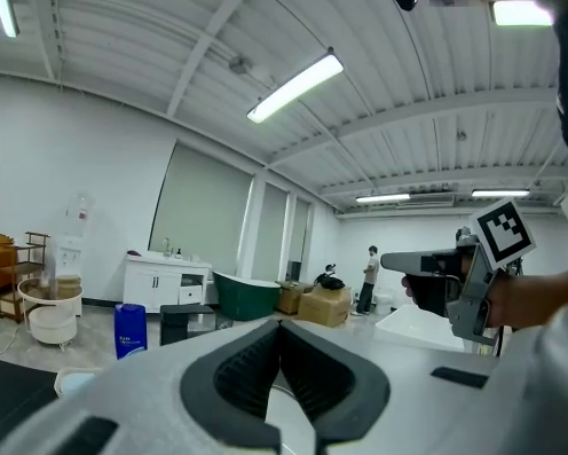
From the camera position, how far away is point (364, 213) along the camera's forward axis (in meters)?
4.616

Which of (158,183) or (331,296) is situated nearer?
(158,183)

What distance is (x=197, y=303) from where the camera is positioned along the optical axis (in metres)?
1.982

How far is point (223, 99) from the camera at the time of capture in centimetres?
196.9

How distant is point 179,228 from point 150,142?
4.597 feet

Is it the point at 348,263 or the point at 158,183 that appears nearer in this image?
the point at 158,183

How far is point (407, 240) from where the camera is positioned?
3.938m

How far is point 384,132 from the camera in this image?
2.140m

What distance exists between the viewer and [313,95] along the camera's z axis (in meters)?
1.817

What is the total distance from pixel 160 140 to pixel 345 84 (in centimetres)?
263.3

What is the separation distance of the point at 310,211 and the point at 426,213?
2977 mm

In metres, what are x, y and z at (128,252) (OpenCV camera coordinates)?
(-1.688, 0.258, 1.477)

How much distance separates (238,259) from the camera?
319.3cm

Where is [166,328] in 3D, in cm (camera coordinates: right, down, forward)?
(-20.1, 17.2, 23.3)

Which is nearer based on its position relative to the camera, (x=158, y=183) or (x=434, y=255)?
(x=434, y=255)

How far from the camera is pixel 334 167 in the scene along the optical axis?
3.382 meters

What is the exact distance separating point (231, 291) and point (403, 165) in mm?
3638

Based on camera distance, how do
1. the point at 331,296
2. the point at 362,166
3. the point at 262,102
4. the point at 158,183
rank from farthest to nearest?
the point at 362,166 → the point at 331,296 → the point at 158,183 → the point at 262,102

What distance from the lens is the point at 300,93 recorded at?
1445 mm

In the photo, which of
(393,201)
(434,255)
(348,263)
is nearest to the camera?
(434,255)

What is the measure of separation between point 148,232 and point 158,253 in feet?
1.138

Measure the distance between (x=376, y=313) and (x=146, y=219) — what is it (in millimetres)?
4930

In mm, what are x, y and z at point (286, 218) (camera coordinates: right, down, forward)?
(68, -216, 4025)
